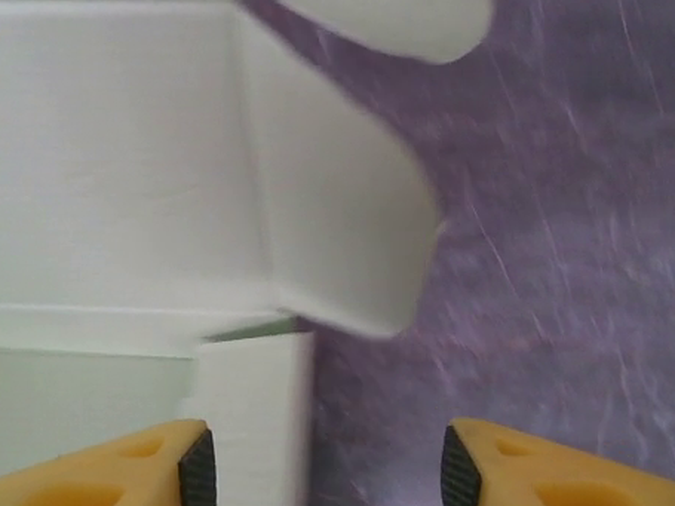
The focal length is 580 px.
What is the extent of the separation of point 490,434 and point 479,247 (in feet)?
0.35

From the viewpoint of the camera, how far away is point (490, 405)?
7.31 inches

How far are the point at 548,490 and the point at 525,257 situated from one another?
0.12 meters

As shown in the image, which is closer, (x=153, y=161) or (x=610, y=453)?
(x=153, y=161)

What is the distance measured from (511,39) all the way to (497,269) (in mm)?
72

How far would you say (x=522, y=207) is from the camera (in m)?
0.18

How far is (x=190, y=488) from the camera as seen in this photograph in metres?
0.08

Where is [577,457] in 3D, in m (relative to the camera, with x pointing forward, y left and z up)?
(0.077, -0.031, -0.027)

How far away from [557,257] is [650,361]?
4.0cm

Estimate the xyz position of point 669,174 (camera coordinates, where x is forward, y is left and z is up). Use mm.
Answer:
(170, -97, 23)

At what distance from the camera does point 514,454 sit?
79 mm

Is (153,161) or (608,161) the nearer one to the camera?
(153,161)

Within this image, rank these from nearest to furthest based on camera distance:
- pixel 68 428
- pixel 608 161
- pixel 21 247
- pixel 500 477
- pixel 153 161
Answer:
pixel 500 477 < pixel 153 161 < pixel 21 247 < pixel 608 161 < pixel 68 428

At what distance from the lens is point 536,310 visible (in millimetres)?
181

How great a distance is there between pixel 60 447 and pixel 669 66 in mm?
249

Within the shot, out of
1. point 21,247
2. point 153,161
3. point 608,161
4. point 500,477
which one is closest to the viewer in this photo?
point 500,477

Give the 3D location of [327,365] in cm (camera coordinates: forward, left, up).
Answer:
(19.8, 0.4, -3.8)

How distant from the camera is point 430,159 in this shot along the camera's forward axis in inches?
7.35

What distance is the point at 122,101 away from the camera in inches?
4.03

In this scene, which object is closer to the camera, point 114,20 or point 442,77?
point 114,20

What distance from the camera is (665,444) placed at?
0.17 meters

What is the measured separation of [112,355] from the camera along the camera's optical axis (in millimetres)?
221

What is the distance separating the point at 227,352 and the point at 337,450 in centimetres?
5.4
